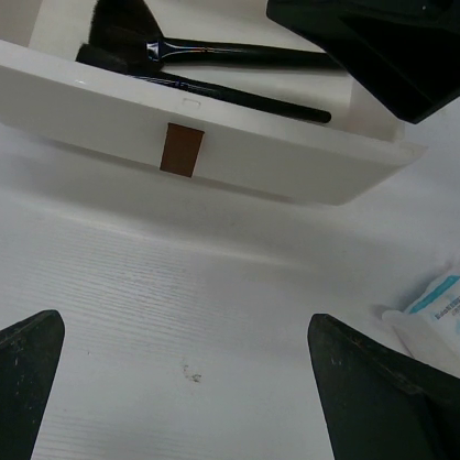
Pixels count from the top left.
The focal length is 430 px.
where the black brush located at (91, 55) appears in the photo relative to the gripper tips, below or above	Above.
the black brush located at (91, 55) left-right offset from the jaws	Left 7 centimeters.
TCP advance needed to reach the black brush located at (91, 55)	20 centimeters.
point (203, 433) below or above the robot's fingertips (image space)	Below.
